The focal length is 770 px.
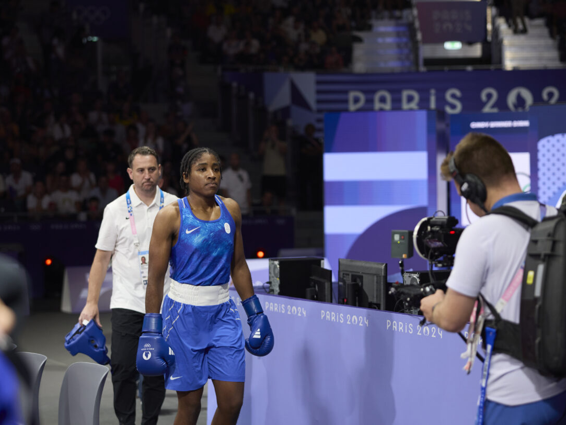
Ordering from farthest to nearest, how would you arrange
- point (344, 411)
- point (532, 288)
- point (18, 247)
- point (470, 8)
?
1. point (470, 8)
2. point (18, 247)
3. point (344, 411)
4. point (532, 288)

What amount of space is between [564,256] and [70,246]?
11384 millimetres

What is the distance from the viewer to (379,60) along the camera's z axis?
61.1ft

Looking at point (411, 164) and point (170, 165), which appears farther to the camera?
point (170, 165)

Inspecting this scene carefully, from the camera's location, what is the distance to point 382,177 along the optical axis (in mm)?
9715

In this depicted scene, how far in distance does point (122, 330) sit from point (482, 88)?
35.0ft

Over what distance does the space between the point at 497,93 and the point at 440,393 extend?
11083 millimetres

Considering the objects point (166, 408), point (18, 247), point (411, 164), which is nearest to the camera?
point (166, 408)

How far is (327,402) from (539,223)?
256 centimetres

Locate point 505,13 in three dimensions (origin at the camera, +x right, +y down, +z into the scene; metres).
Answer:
(5.39, -4.80, 18.90)

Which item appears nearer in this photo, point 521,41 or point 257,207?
point 257,207

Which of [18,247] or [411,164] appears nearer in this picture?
[411,164]

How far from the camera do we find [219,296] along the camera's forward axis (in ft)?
14.6

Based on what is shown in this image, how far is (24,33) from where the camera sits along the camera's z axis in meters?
18.4

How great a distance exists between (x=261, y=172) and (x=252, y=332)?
37.0 ft

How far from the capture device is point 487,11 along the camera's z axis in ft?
56.3

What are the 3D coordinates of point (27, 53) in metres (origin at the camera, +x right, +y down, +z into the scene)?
(-5.85, -3.64, 17.64)

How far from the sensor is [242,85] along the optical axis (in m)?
15.6

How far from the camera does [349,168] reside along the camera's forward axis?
9.85 metres

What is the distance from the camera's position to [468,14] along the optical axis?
1653 cm

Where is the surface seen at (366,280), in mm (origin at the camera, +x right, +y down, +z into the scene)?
(543, 443, 5086)

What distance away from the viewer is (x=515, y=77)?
46.6 feet

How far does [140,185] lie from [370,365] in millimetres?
2123
